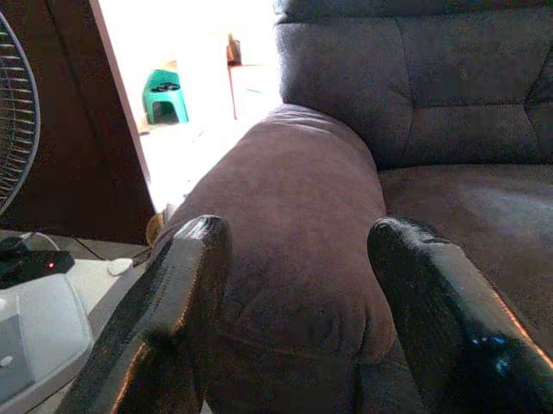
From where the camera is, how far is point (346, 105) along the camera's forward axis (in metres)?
0.720

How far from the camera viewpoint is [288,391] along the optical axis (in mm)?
423

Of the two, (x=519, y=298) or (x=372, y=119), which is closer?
(x=519, y=298)

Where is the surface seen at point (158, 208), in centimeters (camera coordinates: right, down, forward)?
(-41.2, 1.1, 117.1)

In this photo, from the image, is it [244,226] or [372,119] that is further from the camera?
[372,119]

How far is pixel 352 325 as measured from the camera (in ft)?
1.041

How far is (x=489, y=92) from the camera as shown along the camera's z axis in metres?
0.685

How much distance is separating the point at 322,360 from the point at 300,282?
0.391 ft

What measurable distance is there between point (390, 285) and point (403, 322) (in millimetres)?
12

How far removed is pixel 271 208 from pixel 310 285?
0.310 ft

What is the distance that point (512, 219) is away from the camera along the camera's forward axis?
1.651 ft

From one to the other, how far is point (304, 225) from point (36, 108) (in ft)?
1.047

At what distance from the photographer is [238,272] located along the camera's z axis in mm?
316

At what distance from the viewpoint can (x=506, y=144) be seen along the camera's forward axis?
0.697 metres

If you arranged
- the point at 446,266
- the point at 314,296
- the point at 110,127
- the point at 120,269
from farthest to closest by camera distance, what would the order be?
the point at 110,127 > the point at 120,269 > the point at 314,296 > the point at 446,266

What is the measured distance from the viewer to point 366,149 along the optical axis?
71.1 centimetres

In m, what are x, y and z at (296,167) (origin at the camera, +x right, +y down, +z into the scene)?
(0.021, -0.049, 0.453)
